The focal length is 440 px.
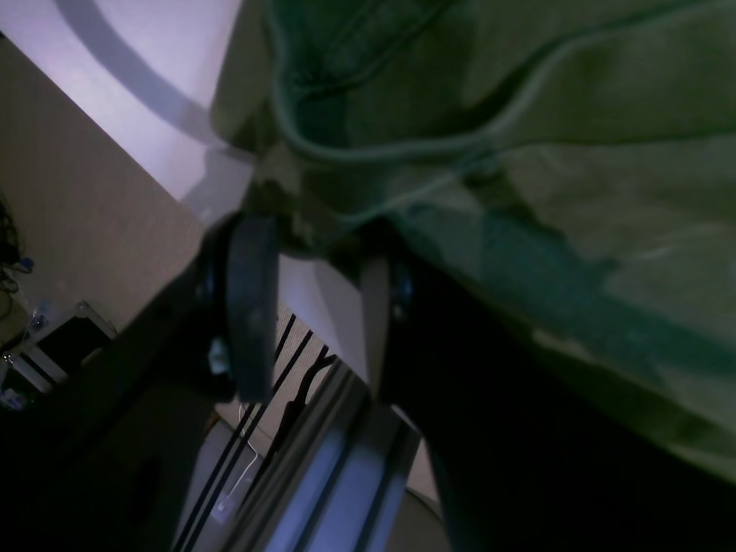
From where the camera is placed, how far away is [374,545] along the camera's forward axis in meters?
0.226

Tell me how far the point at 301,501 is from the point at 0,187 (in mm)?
1897

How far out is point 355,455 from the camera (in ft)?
0.795

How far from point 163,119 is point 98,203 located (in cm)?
147.7

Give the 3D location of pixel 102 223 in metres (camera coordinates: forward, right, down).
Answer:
(1.395, -0.901, -0.181)

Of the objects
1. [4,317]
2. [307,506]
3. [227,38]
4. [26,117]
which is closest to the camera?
[227,38]

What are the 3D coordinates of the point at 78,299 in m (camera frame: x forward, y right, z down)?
(1.707, -1.218, 0.097)

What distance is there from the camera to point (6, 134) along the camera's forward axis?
4.351ft

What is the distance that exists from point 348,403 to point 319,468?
0.041m

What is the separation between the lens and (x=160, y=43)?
123 mm

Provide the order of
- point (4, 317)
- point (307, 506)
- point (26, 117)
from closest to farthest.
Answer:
point (307, 506) → point (26, 117) → point (4, 317)

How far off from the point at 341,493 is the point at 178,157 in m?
0.184

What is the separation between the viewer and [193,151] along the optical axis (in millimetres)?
140

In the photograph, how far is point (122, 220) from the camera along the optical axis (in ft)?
4.447

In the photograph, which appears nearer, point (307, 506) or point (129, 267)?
point (307, 506)

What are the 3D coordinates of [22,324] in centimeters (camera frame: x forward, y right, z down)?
(196.6, -170.3, 24.1)

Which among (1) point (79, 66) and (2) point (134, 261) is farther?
(2) point (134, 261)

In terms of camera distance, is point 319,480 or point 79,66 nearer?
point 79,66

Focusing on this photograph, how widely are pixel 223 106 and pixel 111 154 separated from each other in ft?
4.416

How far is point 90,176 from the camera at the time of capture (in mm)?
1298

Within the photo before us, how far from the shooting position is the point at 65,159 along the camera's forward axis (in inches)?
50.89

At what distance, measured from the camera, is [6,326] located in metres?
1.962
